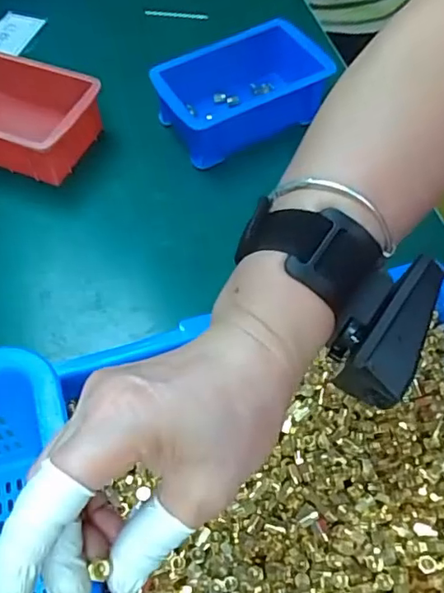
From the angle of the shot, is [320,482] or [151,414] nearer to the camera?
[151,414]

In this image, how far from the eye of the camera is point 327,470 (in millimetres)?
325

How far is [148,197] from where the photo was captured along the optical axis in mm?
499

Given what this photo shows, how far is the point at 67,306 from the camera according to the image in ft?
1.43

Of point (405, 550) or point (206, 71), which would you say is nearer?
point (405, 550)

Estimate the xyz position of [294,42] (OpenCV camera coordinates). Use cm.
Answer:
(7.0, -24.7, 55.3)

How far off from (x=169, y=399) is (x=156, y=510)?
4.7 centimetres

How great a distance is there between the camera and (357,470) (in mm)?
327

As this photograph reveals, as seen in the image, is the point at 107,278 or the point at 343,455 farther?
the point at 107,278

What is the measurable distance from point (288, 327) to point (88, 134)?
1.267ft

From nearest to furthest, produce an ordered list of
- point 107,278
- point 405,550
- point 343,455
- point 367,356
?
1. point 367,356
2. point 405,550
3. point 343,455
4. point 107,278

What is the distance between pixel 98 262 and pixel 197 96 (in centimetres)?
20.3

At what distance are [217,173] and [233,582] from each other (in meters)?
0.35

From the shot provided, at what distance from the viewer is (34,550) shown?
167mm

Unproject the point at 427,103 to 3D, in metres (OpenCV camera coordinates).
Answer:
(0.084, -0.079, 0.237)

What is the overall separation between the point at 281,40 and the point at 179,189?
0.18 meters

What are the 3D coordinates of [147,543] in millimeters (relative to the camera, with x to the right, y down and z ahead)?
(-28, 94, 199)

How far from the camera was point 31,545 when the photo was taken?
0.17m

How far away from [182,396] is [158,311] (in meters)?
0.25

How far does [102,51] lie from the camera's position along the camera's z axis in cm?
83.8

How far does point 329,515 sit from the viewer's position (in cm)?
30.6

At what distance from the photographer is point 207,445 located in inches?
7.62

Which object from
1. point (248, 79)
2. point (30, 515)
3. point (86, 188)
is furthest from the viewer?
point (248, 79)
